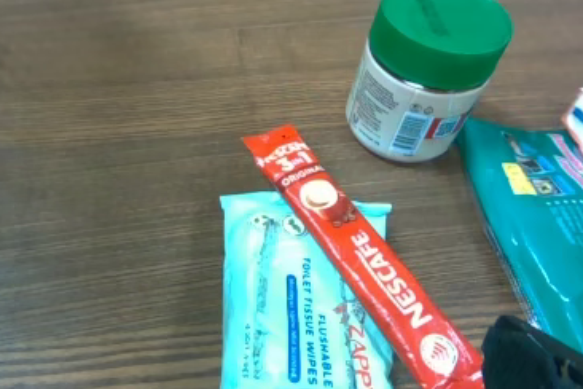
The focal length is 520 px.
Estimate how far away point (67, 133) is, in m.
0.311
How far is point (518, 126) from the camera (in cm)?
32.9
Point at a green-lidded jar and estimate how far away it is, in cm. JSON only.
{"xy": [438, 37], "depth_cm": 24.7}
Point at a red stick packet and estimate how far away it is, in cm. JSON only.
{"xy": [435, 351], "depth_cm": 20.0}
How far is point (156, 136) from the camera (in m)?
0.312
